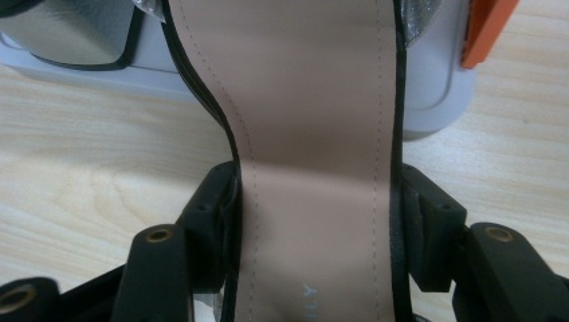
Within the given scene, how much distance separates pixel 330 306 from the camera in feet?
0.24

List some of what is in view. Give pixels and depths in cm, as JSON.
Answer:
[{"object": "beige-soled sandal", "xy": [316, 134], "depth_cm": 7.9}]

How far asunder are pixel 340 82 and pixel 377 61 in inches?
0.47

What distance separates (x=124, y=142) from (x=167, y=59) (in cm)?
4.7

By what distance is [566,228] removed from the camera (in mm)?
120

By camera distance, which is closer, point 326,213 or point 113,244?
point 326,213

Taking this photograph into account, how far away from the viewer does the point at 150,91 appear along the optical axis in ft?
0.47

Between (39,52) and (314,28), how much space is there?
0.13 meters

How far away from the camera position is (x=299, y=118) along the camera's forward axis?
7.9cm

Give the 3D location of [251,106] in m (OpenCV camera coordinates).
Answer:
(-0.009, -0.015, 0.080)

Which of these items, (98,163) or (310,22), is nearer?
(310,22)

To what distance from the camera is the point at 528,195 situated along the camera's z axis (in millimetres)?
123

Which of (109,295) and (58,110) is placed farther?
(58,110)

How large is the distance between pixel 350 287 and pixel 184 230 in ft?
0.14

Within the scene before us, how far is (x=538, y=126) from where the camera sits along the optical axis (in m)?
0.12

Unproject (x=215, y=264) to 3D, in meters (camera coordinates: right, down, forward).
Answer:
(-0.017, 0.025, 0.071)

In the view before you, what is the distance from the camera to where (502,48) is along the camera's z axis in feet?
0.42

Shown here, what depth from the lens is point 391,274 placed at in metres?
0.07
